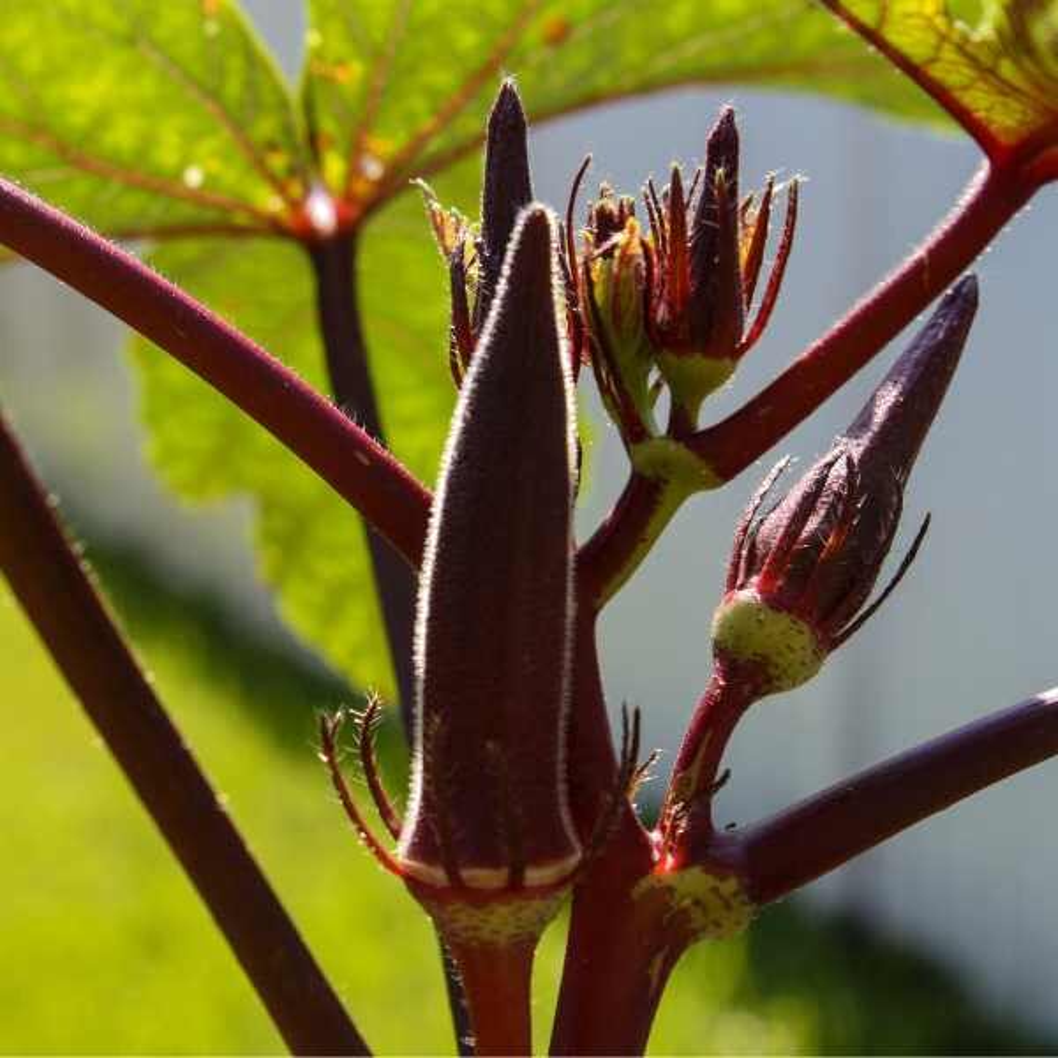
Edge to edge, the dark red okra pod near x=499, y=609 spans 14 millimetres.
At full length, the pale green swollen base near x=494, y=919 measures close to 12 millimetres.
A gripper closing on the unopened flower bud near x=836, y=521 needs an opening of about 17 millimetres.
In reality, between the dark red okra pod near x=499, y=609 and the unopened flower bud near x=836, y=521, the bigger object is the dark red okra pod.
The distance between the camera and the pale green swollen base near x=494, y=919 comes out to 284 millimetres.
